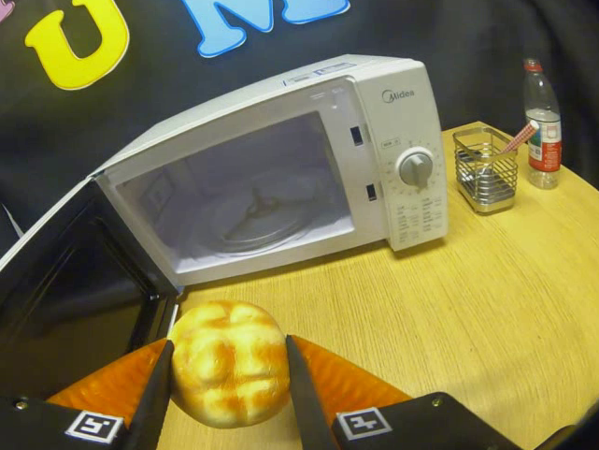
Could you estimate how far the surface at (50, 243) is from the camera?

About 212 mm from the camera.

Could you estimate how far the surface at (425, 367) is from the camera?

About 241 mm from the camera.

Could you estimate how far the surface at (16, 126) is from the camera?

About 533 mm from the camera.

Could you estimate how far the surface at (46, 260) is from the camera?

About 201 mm from the camera.

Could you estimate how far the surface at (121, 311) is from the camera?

About 288 mm from the camera.

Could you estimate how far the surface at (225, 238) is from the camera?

About 448 mm from the camera.

